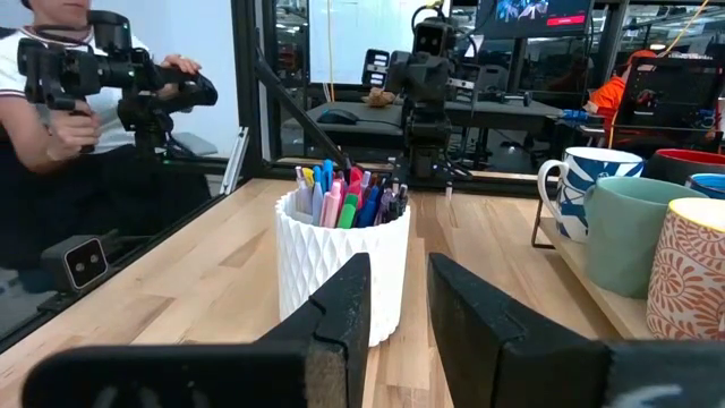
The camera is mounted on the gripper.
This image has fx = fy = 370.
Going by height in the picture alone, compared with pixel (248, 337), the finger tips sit higher.
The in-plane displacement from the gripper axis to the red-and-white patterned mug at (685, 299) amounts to 0.220 m right and 0.102 m down.
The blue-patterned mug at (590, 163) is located 0.401 m from the end effector's fingertips.
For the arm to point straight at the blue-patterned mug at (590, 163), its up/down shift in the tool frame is 0.047 m down.
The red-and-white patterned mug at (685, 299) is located 0.274 m from the end effector's fingertips.
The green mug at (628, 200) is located 0.313 m from the end effector's fingertips.
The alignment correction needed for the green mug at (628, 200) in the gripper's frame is 0.222 m right and 0.055 m down.
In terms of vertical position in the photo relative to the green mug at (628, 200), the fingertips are further down.
